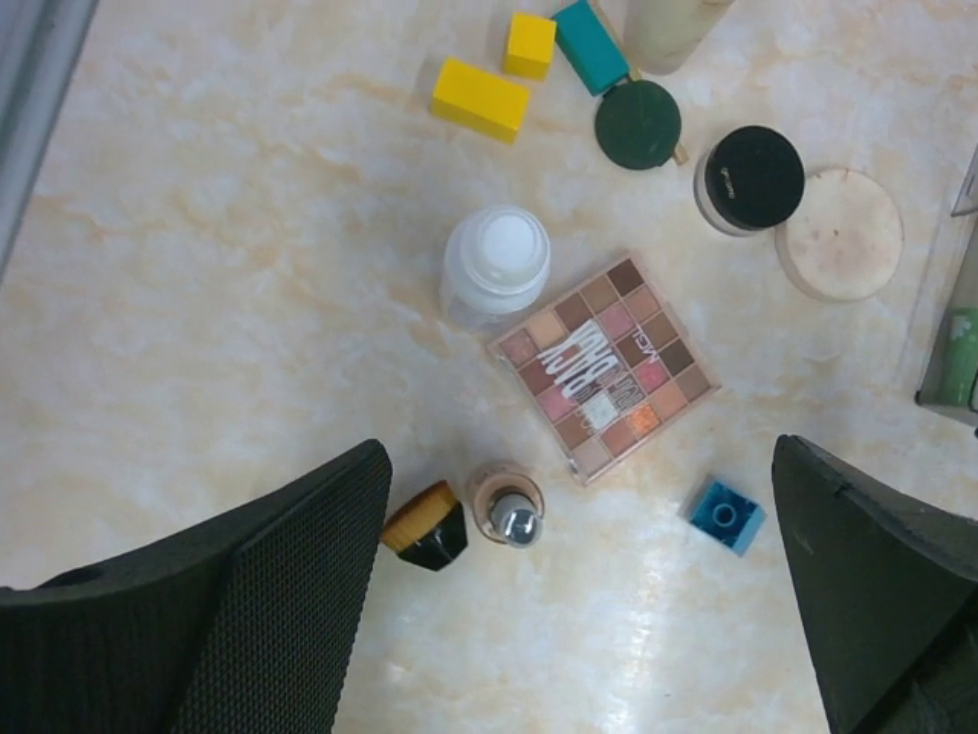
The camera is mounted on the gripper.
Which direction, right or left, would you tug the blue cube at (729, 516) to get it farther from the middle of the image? right
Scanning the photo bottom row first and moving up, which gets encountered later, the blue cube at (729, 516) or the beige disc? the beige disc
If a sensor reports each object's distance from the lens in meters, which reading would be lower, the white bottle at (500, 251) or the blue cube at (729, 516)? the white bottle
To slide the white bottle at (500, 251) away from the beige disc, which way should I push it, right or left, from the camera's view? left
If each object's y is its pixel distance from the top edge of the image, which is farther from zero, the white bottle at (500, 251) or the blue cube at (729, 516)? the blue cube
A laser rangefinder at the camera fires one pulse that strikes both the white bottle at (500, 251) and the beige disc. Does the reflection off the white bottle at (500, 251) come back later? no
